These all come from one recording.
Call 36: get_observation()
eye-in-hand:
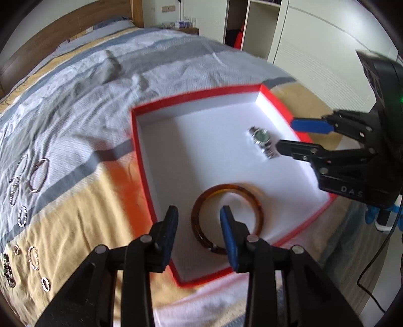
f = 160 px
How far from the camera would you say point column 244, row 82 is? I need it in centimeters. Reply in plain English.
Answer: The estimated depth of point column 244, row 82 from the camera is 26.4 centimeters.
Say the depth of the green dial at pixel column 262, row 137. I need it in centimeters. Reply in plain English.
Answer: Relative to the camera, the green dial at pixel column 262, row 137 sits at a depth of 18.8 centimeters.
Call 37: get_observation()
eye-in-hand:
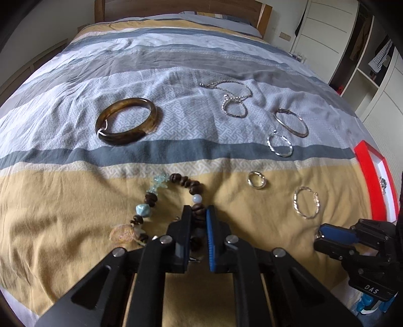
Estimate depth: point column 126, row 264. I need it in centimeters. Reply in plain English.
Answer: Point column 126, row 264 lies at roughly 6.2 centimeters from the camera.
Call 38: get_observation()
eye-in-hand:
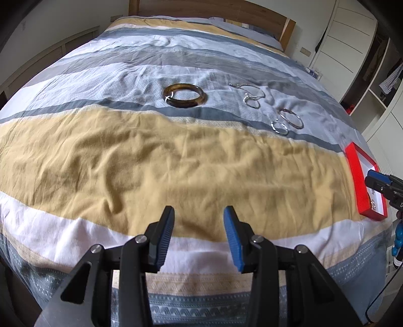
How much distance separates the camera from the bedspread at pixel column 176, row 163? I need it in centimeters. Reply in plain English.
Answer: In camera coordinates, the bedspread at pixel column 176, row 163 has a depth of 17.5 centimeters.
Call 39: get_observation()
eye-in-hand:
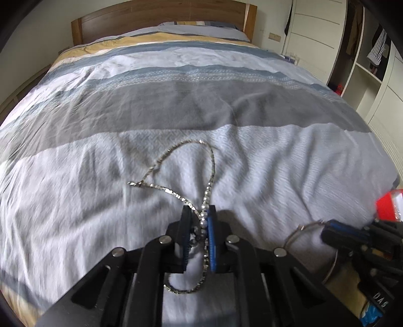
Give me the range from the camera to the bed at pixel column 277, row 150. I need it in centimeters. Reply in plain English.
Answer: The range from the camera to the bed at pixel column 277, row 150 is 16.3 centimeters.
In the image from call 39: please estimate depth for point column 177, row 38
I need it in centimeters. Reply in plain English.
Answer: Along the camera's viewing axis, point column 177, row 38 is 74.7 centimeters out.
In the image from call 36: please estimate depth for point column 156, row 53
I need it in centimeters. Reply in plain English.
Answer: The range from the camera to point column 156, row 53 is 35.6 centimeters.
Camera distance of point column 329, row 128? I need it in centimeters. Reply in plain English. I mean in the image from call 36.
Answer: The depth at point column 329, row 128 is 12.6 centimeters.
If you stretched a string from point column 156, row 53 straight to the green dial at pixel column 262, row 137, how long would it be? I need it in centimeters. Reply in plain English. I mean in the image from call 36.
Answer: The real-world distance between point column 156, row 53 and the green dial at pixel column 262, row 137 is approximately 40.9 centimeters.
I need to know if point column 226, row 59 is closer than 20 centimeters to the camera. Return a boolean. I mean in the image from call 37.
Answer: false
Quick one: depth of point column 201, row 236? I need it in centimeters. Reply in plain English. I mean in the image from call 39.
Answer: The camera is separated from point column 201, row 236 by 10.7 centimeters.
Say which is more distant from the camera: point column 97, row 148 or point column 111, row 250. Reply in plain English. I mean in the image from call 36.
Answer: Of point column 97, row 148 and point column 111, row 250, the more remote from the camera is point column 97, row 148.
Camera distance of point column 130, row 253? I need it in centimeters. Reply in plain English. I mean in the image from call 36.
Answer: Along the camera's viewing axis, point column 130, row 253 is 6.2 centimeters out.
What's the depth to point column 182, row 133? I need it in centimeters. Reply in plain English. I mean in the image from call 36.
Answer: Looking through the camera, point column 182, row 133 is about 20.1 centimeters away.
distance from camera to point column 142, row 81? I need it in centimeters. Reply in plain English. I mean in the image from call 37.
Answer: The camera is separated from point column 142, row 81 by 20.5 centimeters.
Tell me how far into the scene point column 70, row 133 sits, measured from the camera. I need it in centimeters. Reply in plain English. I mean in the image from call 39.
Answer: Looking through the camera, point column 70, row 133 is about 15.5 centimeters away.
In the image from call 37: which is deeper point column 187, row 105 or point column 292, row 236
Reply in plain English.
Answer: Of point column 187, row 105 and point column 292, row 236, the more remote from the camera is point column 187, row 105.
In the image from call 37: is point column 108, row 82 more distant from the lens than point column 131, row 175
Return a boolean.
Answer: true
